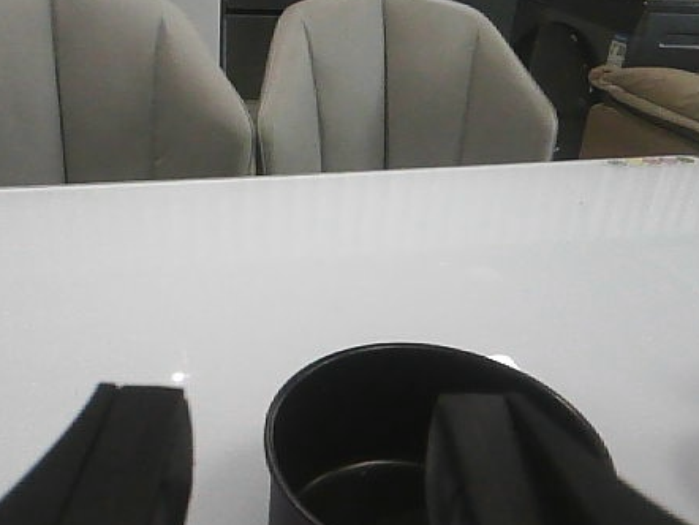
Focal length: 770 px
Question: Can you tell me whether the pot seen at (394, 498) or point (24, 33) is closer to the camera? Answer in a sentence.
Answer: Of the pot seen at (394, 498) and point (24, 33), the shallower in depth is the pot seen at (394, 498).

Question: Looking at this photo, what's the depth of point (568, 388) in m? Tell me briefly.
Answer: The distance between the lens and point (568, 388) is 0.589 m.

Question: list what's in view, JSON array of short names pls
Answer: ["black round container", "white table", "grey chair", "grey chair", "brown cushioned item", "gripper fingers"]

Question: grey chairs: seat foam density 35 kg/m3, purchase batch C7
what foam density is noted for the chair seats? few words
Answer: 35 kg/m3

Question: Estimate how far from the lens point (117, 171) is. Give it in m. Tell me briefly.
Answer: Along the camera's viewing axis, point (117, 171) is 1.120 m out.

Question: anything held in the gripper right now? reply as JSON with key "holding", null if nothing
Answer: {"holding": null}

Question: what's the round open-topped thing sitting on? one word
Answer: table

